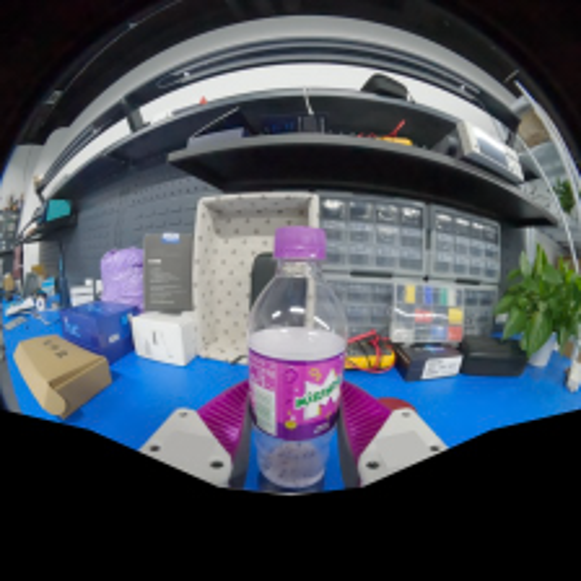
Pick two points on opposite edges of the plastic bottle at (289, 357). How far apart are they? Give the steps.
Actual span ≈ 4.7 cm
Endpoints: (250, 357), (343, 357)
Apparent span = 343 - 250 = 93 px
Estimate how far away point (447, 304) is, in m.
0.427
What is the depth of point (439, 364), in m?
0.363
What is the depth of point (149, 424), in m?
0.223
